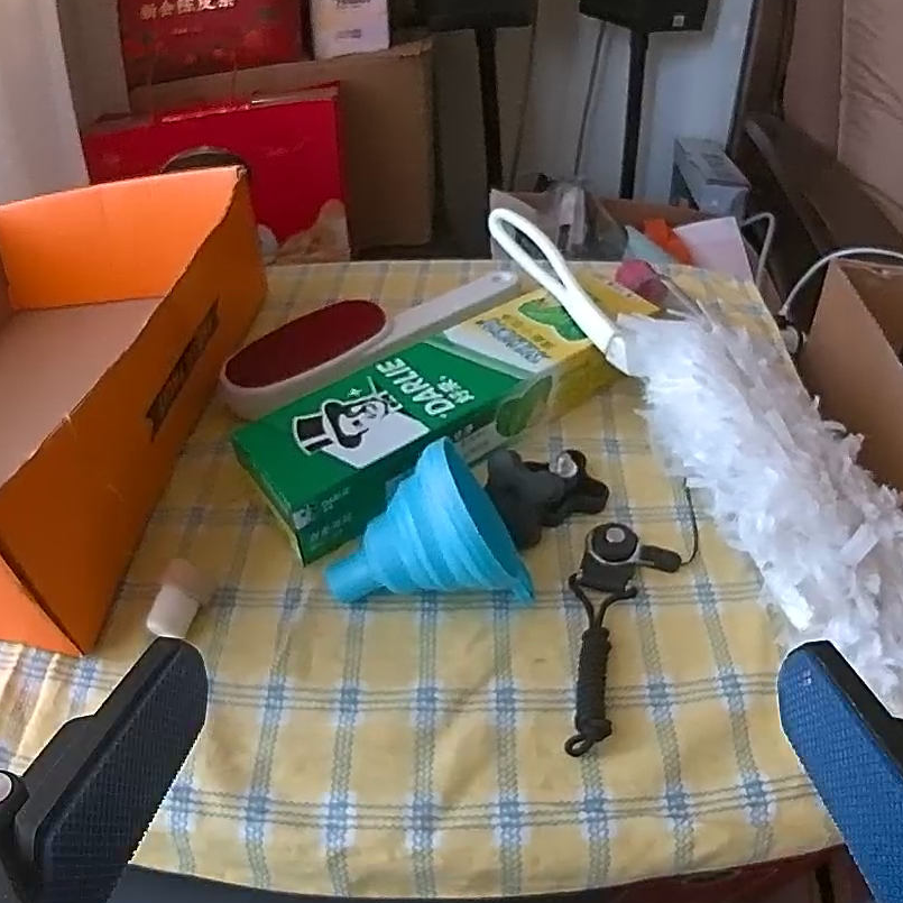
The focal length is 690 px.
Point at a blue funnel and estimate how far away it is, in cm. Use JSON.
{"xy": [432, 527], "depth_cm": 24.6}
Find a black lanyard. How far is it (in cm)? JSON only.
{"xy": [600, 629], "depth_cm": 26.0}
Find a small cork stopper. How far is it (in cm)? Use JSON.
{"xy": [172, 601], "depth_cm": 25.4}
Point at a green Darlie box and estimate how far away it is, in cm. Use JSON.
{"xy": [398, 403], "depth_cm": 30.7}
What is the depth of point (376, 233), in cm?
86.7
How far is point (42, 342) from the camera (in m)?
0.422
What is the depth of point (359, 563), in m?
0.266
